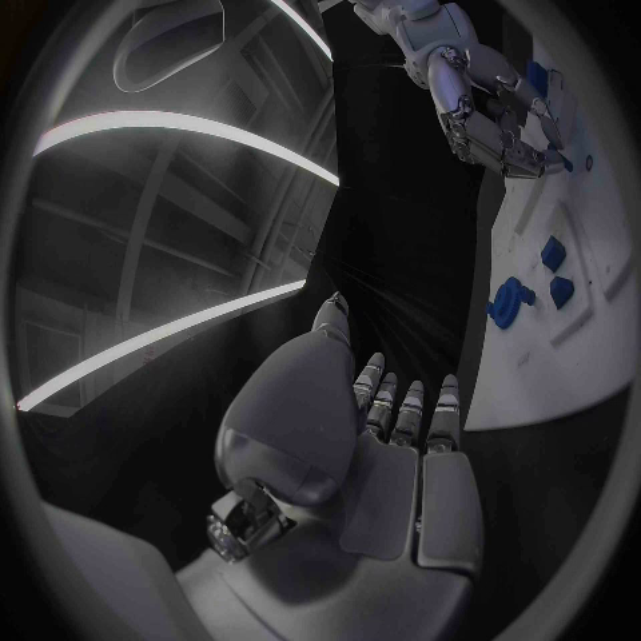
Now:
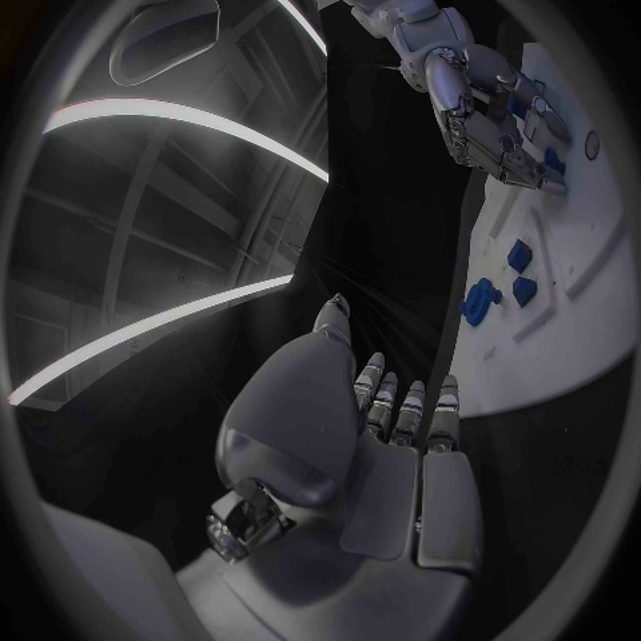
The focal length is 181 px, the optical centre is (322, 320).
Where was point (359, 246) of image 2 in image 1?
[373, 248]
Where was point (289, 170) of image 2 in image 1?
[298, 175]
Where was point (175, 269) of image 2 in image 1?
[188, 277]
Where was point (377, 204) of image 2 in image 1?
[389, 206]
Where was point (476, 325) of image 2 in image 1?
[505, 328]
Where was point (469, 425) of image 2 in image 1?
[506, 435]
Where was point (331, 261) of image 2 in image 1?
[345, 264]
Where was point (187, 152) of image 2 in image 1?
[197, 162]
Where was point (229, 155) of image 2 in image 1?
[238, 163]
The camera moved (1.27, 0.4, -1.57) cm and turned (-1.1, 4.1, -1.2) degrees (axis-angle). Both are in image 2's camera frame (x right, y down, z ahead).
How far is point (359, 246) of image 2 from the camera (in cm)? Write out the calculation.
Same point in image 1: (373, 248)
Lens distortion: too large to triangulate
Estimated depth ≈ 129.0 cm
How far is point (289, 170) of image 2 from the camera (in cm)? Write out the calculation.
Same point in image 1: (298, 175)
Lens distortion: too large to triangulate
Estimated depth ≈ 203.4 cm
